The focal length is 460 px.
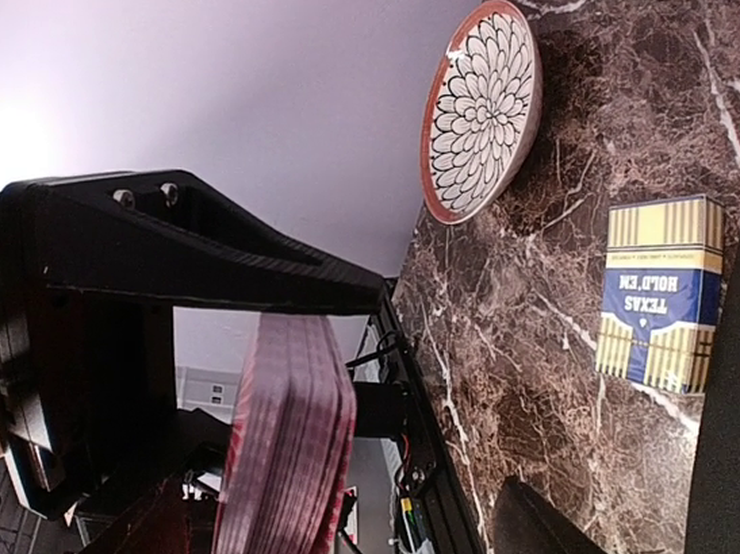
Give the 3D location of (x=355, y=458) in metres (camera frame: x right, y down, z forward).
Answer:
(-0.020, 0.272, 0.657)

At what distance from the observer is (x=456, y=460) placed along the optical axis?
392mm

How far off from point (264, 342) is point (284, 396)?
0.017 meters

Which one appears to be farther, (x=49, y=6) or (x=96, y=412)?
(x=49, y=6)

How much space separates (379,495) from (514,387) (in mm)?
305

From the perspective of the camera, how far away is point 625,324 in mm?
213

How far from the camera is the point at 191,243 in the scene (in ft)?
0.293

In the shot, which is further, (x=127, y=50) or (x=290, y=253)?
(x=127, y=50)

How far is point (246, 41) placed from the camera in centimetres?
46.8

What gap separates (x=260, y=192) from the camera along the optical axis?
0.566 m

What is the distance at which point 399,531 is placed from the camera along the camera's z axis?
466mm

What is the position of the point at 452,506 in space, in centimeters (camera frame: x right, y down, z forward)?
(7.7, 20.7, 38.2)

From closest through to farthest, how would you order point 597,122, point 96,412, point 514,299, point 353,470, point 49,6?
point 96,412, point 597,122, point 514,299, point 49,6, point 353,470

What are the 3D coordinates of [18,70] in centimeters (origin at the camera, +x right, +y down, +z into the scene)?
(-42.8, -25.7, 41.5)

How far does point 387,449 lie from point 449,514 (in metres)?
0.171

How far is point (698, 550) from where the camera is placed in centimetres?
15.2

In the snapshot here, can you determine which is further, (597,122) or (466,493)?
(466,493)

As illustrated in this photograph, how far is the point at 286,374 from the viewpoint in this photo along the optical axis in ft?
0.235

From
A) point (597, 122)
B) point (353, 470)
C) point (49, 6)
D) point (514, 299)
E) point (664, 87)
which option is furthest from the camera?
point (353, 470)

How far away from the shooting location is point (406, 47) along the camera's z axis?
505 millimetres

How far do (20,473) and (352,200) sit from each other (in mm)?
526

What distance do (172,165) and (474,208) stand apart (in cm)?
37.2

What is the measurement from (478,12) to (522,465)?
0.383 metres
